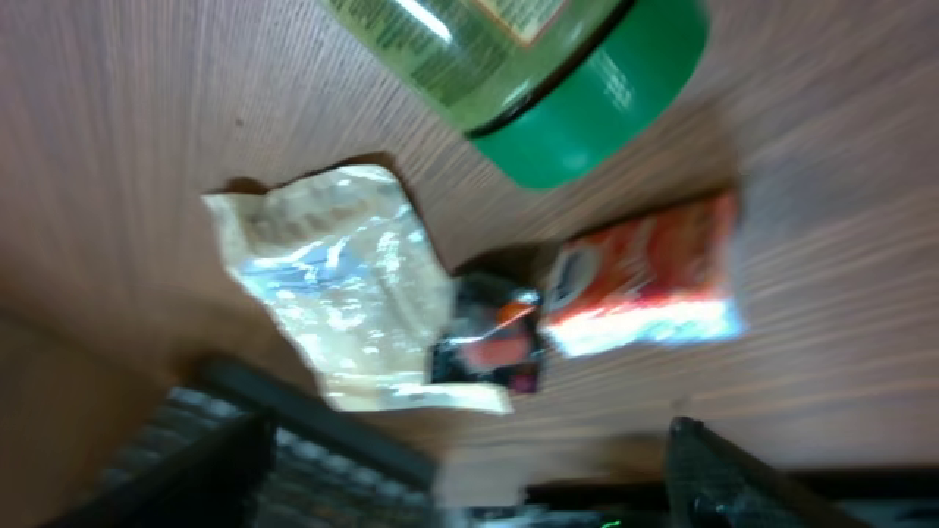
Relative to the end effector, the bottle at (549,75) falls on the right.
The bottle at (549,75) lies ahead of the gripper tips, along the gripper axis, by 1.4 inches.
